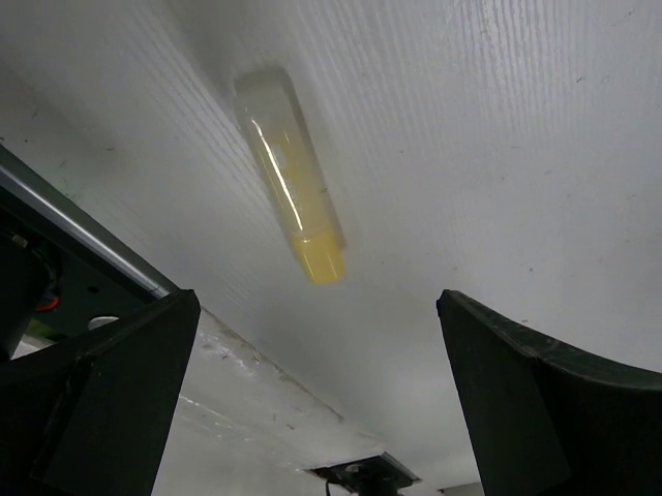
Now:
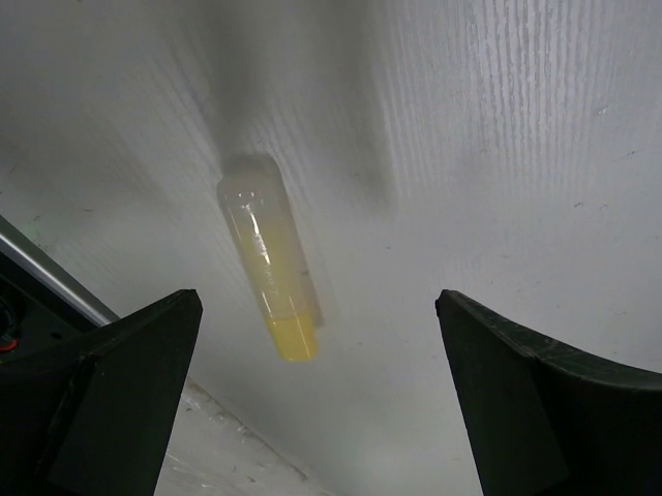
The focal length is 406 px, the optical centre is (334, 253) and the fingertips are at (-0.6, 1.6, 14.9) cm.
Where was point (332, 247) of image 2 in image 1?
[347, 158]
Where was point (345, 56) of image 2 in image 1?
out of view
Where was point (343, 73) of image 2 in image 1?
out of view
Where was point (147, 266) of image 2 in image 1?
[171, 203]
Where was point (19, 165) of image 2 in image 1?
[39, 109]
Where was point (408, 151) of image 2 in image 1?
[411, 42]
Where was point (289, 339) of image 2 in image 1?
[314, 259]
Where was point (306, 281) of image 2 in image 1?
[325, 199]
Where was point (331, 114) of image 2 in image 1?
[334, 10]
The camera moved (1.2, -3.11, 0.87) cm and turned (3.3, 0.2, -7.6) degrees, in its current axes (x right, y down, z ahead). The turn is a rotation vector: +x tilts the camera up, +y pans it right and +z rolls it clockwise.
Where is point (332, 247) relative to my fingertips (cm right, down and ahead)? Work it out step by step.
Match in image 1: (347, 158)
Lens distortion: small
Corrected for the turn = (347, 158) rotated by (-3.3, -0.2, 7.6) degrees = (356, 185)
Shift in y = 185 - 247 = -62 px
Pixels from centre = 185 - 253 = -68 px
Depth = (focal length * move down - pixels from centre * move ahead) / shift = (406 * (-3.11) - (-68) * 0.87) / (-62) = (-1262.66 - (-59.16)) / (-62) = -1203.5 / (-62) = 19.4 cm
Right of the camera = (x - centre x) * depth / focal length = (332 - 334) * 19.4 / 406 = -0.1 cm
Down from the camera = (y - centre y) * depth / focal length = (247 - 253) * 19.4 / 406 = -0.3 cm
From the fingertips = (right, down, depth) - fingertips = (-0.1, -0.3, 19.4) - (-0.6, 1.6, 14.9) = (0.5, -1.9, 4.5) cm
Between the fingers? no
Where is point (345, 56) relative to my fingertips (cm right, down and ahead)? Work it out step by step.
Match in image 1: out of view, so can't triangulate
Depth by eye: about 13.1 cm
Right of the camera = (x - centre x) * depth / focal length = (345 - 334) * 13.1 / 406 = 0.4 cm
Down from the camera = (y - centre y) * depth / focal length = (56 - 253) * 13.1 / 406 = -6.4 cm
From the fingertips = (right, down, depth) - fingertips = (0.4, -6.4, 13.1) - (-0.6, 1.6, 14.9) = (1.0, -8.0, -1.8) cm
Between the fingers? no
